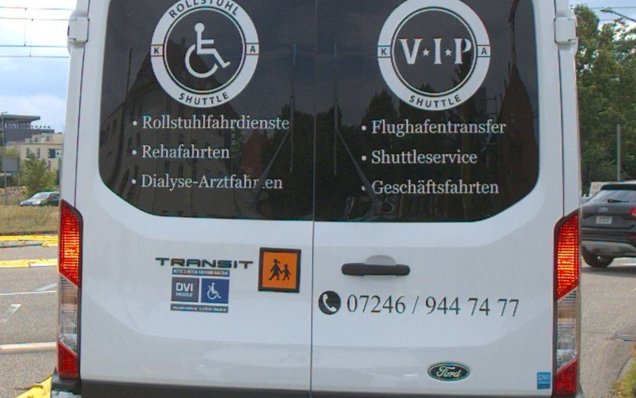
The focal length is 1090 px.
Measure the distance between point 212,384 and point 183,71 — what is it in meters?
1.08

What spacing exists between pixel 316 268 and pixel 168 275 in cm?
53

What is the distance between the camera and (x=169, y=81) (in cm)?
379

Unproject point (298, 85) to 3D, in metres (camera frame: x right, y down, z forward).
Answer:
(-0.07, -0.38, 3.85)

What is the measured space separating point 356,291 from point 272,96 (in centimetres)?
79

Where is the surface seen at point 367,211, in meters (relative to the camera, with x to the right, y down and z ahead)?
(0.17, 0.04, 3.89)

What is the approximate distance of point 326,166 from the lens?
383 cm

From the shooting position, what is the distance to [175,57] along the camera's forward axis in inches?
154

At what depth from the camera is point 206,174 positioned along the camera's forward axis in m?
4.00

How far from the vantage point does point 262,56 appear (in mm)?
3897

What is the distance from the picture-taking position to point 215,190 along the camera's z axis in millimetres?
3977

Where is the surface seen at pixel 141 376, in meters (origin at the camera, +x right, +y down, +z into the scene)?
(-0.63, 0.60, 3.82)

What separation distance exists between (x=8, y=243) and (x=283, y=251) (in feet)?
66.2

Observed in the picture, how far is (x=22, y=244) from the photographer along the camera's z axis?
23.0m

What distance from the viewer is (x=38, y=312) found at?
1236 cm

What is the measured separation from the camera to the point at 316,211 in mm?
3855

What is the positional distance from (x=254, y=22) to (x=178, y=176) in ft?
1.96

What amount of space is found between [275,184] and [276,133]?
10.0 inches
